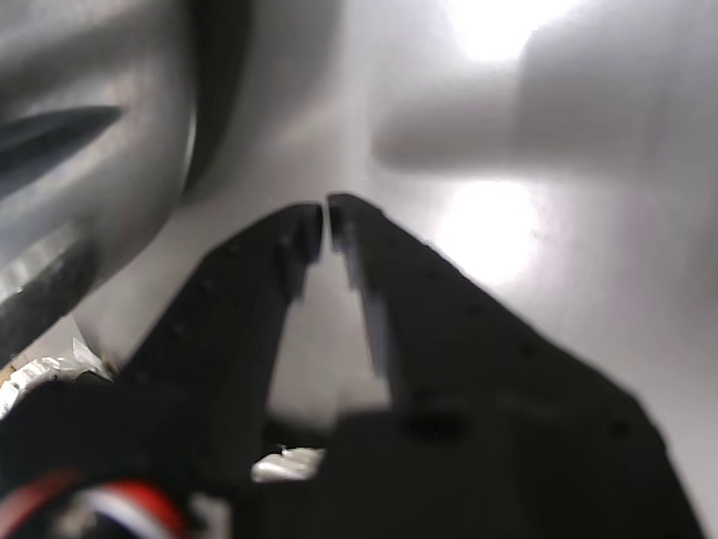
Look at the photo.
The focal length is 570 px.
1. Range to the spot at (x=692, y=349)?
Estimated at 4.5 inches.
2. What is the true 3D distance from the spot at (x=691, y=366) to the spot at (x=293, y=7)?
Straight line: 5.1 inches.
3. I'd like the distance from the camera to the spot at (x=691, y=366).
Somewhere near 4.6 inches.
